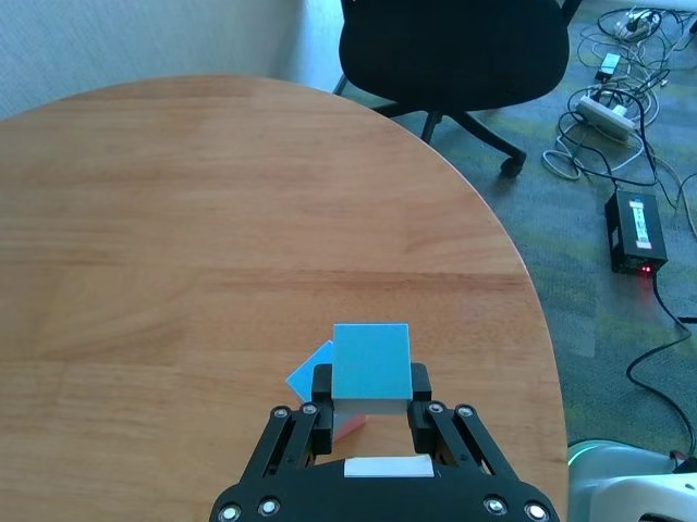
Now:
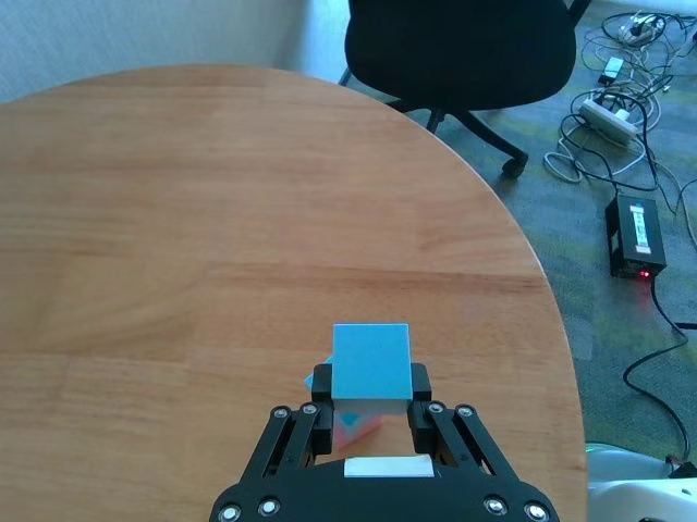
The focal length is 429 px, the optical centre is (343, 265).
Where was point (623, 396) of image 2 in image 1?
[627, 392]
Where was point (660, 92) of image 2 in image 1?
[658, 87]
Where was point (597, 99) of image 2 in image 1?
[594, 96]
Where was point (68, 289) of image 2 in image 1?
[64, 298]
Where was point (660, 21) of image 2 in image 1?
[656, 16]
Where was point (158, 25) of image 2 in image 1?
[152, 38]
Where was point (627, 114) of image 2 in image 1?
[625, 110]
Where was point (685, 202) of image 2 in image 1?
[685, 196]
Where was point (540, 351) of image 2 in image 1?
[522, 347]
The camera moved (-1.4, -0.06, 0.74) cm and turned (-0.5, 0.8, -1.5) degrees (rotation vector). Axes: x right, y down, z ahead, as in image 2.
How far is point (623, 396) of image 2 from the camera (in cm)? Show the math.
Match in image 1: (627, 392)
Lens distortion: small
Corrected for the turn = (627, 392) rotated by (0.5, -0.8, 1.5) degrees = (614, 394)
Shift in x = 614 - 623 = -9 px, too small to triangulate
Depth ~ 98.1 cm
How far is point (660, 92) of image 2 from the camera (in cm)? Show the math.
Match in image 1: (658, 87)
Lens distortion: small
Corrected for the turn = (658, 87) rotated by (0.5, -0.8, 1.5) degrees = (655, 93)
Shift in x = 655 - 660 = -5 px, too small to triangulate
Depth ~ 153.2 cm
